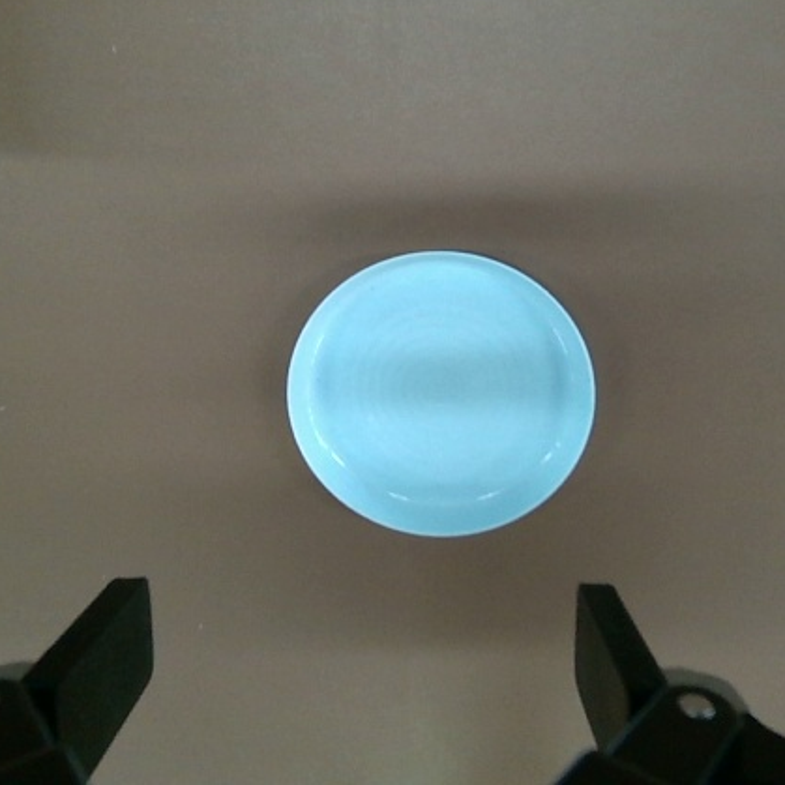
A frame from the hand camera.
1. What does the plate measure across in m?
0.187
2. From where this photo was taken, how far away is the plate in m?
0.452
